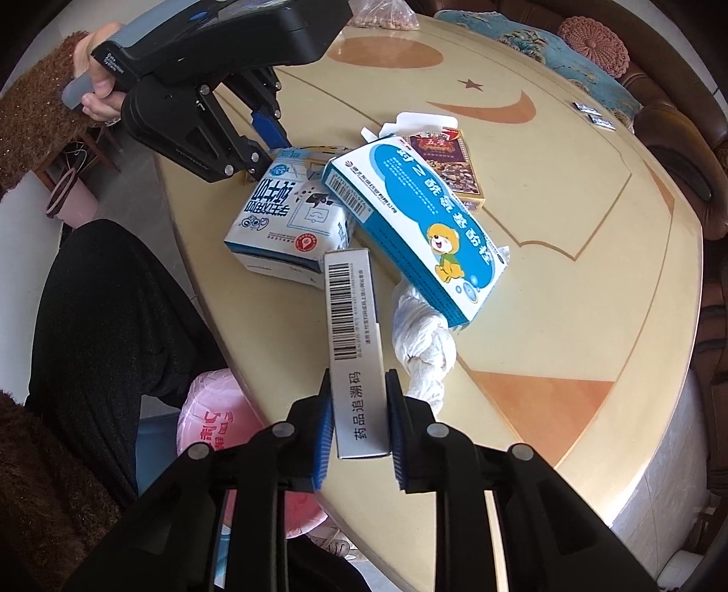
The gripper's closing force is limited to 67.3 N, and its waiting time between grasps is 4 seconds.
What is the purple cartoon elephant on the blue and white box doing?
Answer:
The cartoon animal is a yellow bear, sitting down.
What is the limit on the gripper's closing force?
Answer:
The closing force is limited to 67.3 N.
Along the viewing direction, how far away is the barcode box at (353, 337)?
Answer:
0.11 m
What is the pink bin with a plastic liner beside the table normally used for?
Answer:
Holding rubbish
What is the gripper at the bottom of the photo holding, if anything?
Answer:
It is holding a narrow white box with a barcode and Chinese text on it.
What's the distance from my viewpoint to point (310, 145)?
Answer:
0.23 m
